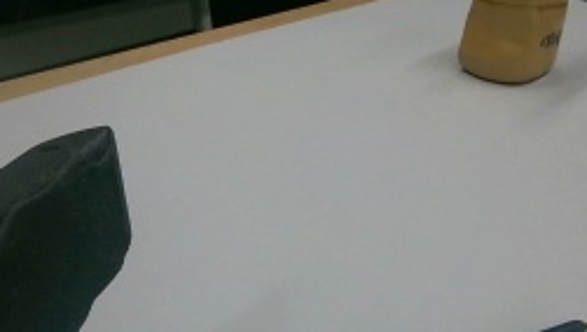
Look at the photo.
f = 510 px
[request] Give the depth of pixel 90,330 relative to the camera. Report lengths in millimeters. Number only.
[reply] 195
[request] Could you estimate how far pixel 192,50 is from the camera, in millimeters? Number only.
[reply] 469
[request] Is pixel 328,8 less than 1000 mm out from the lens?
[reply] yes
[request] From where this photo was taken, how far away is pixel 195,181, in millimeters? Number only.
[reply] 281
